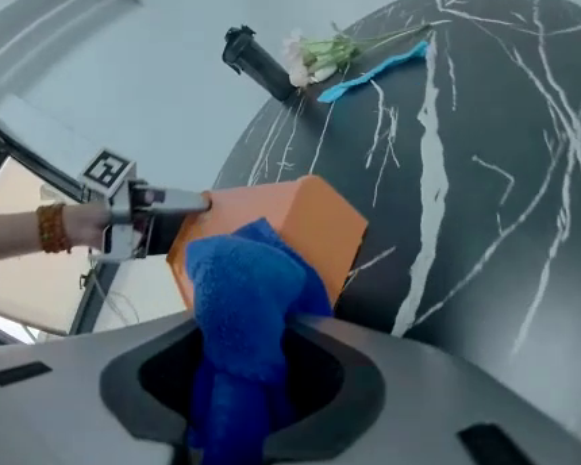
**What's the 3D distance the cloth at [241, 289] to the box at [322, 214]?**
87 millimetres

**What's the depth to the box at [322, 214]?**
147 millimetres

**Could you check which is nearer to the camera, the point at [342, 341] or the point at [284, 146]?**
the point at [342, 341]

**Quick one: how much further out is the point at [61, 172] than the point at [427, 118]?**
368 millimetres

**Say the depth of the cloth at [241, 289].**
80 millimetres

